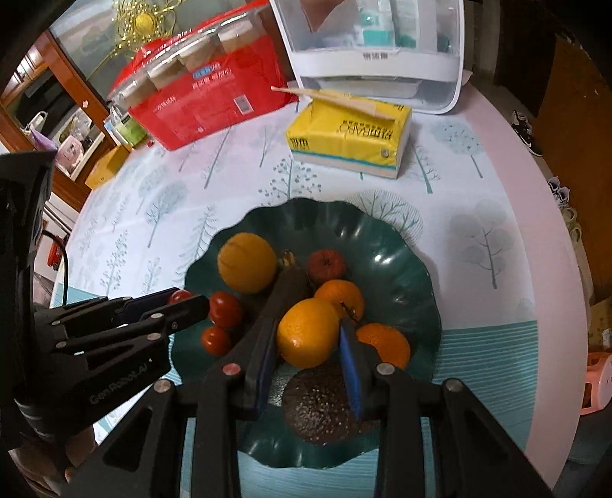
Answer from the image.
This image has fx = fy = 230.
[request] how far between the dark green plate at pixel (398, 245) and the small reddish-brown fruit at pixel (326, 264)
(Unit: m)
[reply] They're about 0.062 metres apart.
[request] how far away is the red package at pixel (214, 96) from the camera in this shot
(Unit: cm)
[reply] It's 29.3 centimetres away.
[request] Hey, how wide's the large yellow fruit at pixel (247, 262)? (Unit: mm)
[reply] 49 millimetres wide.
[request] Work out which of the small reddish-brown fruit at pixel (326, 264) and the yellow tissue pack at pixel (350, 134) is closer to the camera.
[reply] Pretty sure it's the small reddish-brown fruit.
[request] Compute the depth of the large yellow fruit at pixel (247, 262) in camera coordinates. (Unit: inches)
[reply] Around 7.0 inches.
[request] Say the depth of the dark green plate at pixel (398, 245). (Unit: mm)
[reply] Roughly 181 millimetres from the viewpoint.
